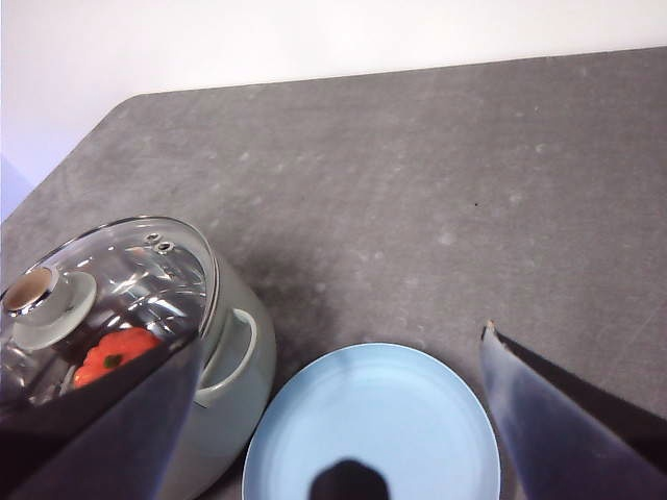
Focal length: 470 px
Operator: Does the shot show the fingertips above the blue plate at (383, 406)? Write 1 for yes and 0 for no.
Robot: 1
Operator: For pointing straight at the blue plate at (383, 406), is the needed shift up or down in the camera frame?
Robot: down
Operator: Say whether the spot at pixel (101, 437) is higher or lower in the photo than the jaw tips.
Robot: lower
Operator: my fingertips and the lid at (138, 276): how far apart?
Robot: ~15.3 inches
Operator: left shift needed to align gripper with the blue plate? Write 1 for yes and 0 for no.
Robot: 0
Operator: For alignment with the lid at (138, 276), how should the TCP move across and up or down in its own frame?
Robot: 7.9 inches to the left, 4.8 inches down
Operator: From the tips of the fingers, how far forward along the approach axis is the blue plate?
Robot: ~8.4 inches
